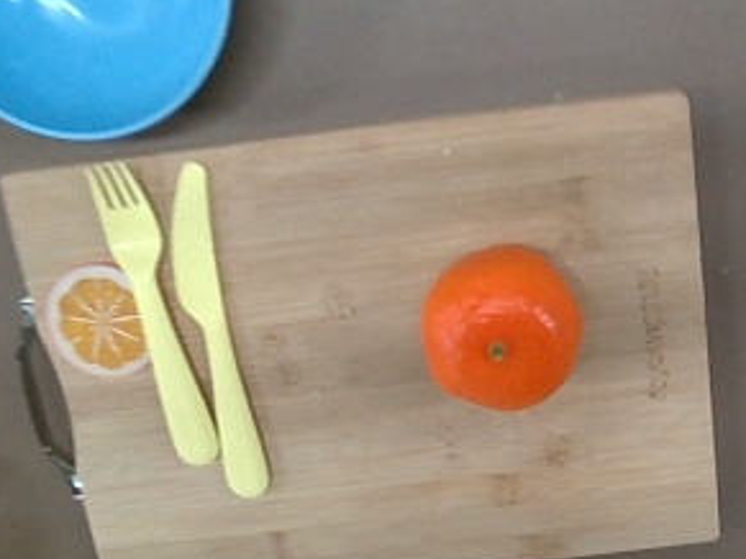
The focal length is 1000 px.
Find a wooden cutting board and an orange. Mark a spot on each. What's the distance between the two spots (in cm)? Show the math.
Wooden cutting board: at (452, 496), depth ≈ 51.6 cm
Orange: at (503, 324), depth ≈ 43.1 cm
Difference across the image ≈ 9.9 cm
Depth difference = 51.6 − 43.1 = 8.5 cm
Total distance = √(difference across the image² + depth difference²) = √(9.9² + 8.5²) = 13.0 cm
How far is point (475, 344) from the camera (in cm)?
43.3
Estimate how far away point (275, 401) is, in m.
0.502
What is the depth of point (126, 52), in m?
0.452
